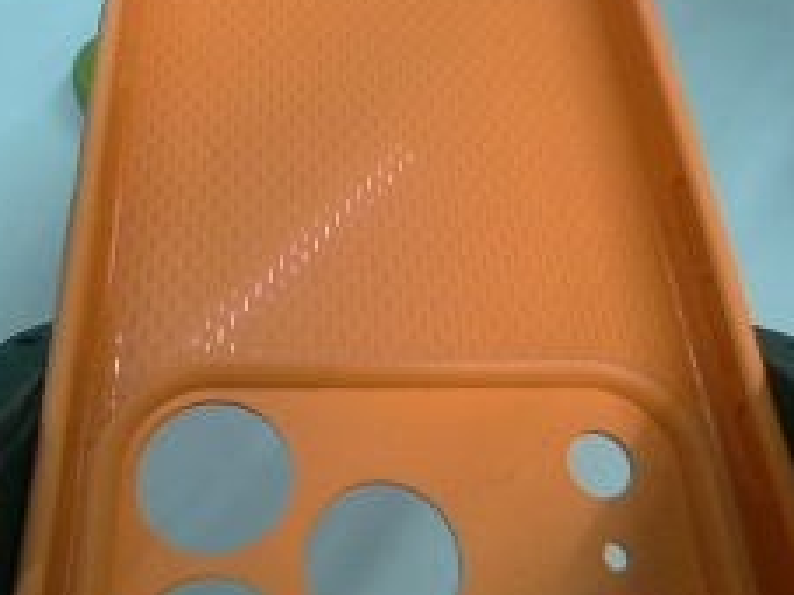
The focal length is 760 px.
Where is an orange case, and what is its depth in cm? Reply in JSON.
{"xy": [397, 253], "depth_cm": 9.5}
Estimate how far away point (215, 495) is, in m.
0.195
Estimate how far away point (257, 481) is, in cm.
19.7
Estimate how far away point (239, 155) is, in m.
0.100
